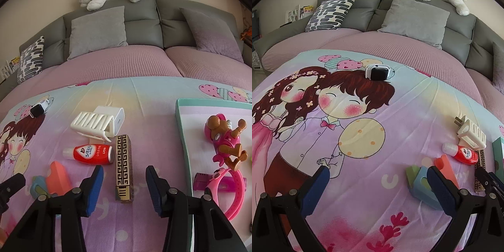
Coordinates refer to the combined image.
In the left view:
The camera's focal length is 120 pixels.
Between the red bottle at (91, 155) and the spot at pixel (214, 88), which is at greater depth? the spot at pixel (214, 88)
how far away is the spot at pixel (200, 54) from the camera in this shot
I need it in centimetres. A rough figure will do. 42 centimeters
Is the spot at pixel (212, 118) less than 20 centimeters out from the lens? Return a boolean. true
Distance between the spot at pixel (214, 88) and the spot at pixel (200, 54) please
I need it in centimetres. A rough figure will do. 37 centimeters
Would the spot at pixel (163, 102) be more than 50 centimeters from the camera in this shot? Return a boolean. false
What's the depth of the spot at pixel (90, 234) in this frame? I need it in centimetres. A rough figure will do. 9 centimeters
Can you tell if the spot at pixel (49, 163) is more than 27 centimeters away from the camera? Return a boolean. false
